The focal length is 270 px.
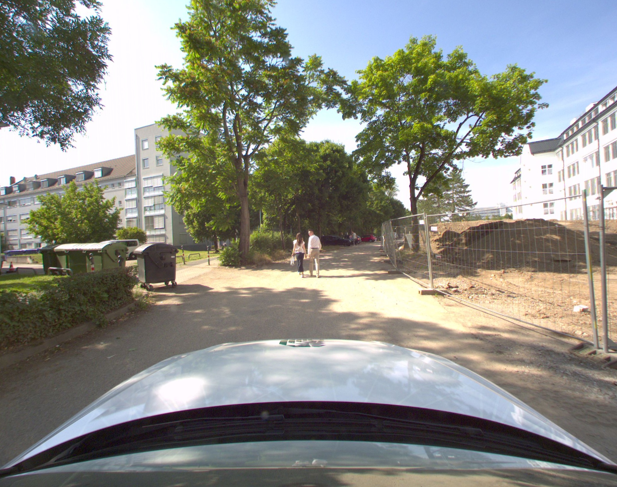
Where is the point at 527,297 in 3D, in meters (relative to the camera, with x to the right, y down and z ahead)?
(4.60, 1.12, 6.02)

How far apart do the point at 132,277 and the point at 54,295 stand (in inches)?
73.2

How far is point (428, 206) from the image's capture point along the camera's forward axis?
2756 inches

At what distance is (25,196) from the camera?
178 ft

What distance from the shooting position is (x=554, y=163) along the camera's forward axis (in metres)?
58.1

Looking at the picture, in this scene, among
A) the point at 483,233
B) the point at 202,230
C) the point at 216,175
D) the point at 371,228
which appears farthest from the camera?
the point at 371,228

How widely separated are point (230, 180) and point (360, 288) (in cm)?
929

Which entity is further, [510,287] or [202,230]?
[202,230]

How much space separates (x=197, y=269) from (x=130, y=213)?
39.4 metres

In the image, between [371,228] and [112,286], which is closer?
[112,286]

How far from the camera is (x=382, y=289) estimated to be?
7629 millimetres

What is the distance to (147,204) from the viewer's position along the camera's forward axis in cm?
4244

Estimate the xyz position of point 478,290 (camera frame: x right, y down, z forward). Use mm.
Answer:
(4163, 1147, 6988)

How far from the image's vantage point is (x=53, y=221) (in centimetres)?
3143

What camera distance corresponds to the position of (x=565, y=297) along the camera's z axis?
20.2ft

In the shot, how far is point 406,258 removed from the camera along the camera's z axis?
13082mm

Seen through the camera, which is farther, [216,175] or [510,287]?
[216,175]

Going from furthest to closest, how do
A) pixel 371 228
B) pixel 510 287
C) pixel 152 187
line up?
1. pixel 371 228
2. pixel 152 187
3. pixel 510 287

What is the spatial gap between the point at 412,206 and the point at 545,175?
63.2 meters

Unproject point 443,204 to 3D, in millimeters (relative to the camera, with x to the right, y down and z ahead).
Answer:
(32442, -9319, 67496)

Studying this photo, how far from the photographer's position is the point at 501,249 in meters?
12.8

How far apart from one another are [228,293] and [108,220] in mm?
32679

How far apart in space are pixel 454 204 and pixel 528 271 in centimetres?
6296
